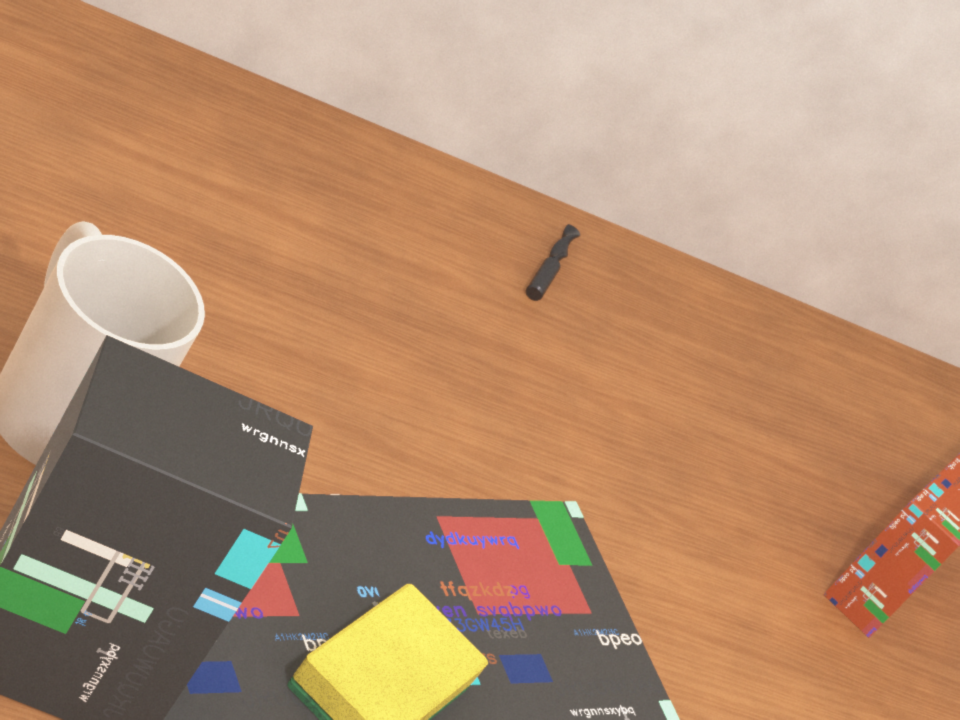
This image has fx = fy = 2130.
| the sponge at 389,664 depth | 103.0 cm |
| farther object (the spot at pixel 726,213 | the mug at 69,341) | the spot at pixel 726,213 |
| viewer distance to the spot at pixel 768,322 | 146.3 cm |
| nearer to lens (the spot at pixel 96,275 / the spot at pixel 806,137) | the spot at pixel 96,275 |
